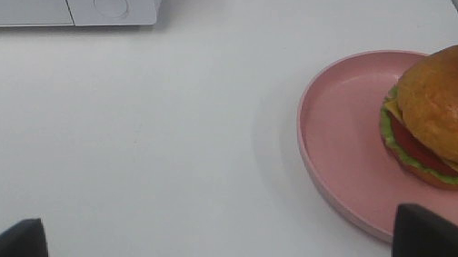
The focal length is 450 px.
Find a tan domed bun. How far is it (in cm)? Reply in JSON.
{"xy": [451, 94], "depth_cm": 33.5}
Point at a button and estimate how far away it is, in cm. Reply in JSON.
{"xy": [111, 4], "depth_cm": 48.2}
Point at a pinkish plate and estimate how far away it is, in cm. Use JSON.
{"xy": [353, 172], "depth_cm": 40.1}
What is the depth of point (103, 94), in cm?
46.5
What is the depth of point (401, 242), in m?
0.12
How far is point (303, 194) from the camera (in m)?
0.39
